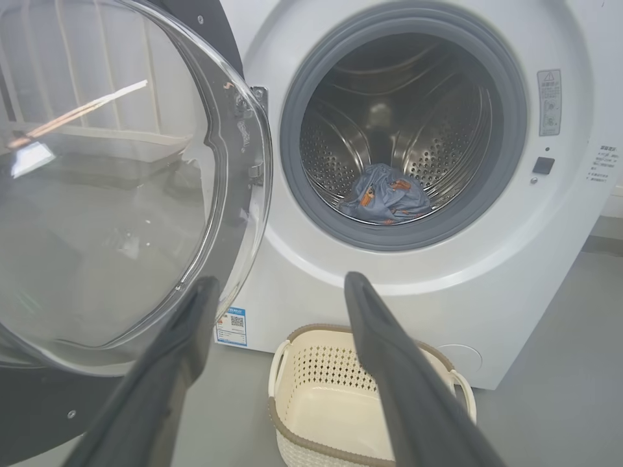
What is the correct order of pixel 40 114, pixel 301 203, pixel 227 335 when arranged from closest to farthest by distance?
pixel 40 114
pixel 301 203
pixel 227 335

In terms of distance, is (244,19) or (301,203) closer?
(244,19)

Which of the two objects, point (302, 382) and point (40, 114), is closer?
point (40, 114)

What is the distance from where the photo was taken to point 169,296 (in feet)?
1.060

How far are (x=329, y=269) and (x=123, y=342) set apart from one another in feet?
1.130

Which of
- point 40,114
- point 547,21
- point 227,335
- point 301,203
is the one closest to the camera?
point 40,114

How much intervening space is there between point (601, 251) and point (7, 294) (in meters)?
1.696

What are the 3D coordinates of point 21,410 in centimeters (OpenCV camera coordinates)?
(-21.0, 12.9, 21.0)

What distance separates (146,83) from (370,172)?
1.438ft

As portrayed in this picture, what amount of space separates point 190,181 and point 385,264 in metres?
0.344

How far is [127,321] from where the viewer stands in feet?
0.930

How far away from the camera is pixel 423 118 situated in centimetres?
70.3

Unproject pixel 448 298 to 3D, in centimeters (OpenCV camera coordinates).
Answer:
(21.9, 10.5, 52.7)

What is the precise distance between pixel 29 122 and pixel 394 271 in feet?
1.619

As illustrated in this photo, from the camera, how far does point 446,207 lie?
19.82 inches

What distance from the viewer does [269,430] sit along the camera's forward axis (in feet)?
1.754

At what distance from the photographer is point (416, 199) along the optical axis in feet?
1.889

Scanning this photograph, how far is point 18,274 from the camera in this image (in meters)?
0.192

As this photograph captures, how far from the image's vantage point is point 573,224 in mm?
441

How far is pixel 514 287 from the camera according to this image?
50.0cm

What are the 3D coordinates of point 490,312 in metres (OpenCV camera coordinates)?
(0.288, 0.127, 0.528)

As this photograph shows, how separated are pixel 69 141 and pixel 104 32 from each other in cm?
7.9

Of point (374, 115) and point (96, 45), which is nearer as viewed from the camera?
point (96, 45)
